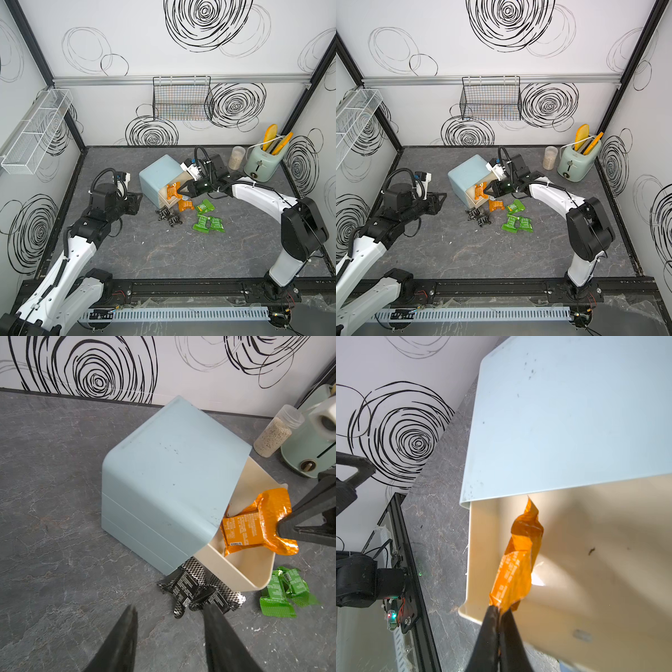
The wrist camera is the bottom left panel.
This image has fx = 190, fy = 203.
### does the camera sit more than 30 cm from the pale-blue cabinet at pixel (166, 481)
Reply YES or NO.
NO.

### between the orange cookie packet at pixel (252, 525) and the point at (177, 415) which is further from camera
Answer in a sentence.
Comparing how far the orange cookie packet at pixel (252, 525) and the point at (177, 415) are from the camera, the farther is the point at (177, 415).

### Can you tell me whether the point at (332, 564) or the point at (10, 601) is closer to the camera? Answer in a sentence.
Between the point at (10, 601) and the point at (332, 564), the nearer to the camera turns out to be the point at (10, 601).

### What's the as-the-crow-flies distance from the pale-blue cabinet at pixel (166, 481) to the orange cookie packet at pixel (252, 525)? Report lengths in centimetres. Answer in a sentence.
The direct distance between the pale-blue cabinet at pixel (166, 481) and the orange cookie packet at pixel (252, 525) works out to 10.6 cm.

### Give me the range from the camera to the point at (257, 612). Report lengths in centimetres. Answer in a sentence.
The distance from the camera to the point at (257, 612) comes out to 33.2 cm.

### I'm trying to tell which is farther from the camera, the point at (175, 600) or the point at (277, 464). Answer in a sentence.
Of the two, the point at (175, 600) and the point at (277, 464), the farther is the point at (277, 464).

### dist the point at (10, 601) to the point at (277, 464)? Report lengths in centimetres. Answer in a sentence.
The vector from the point at (10, 601) to the point at (277, 464) has a length of 66.5 cm.

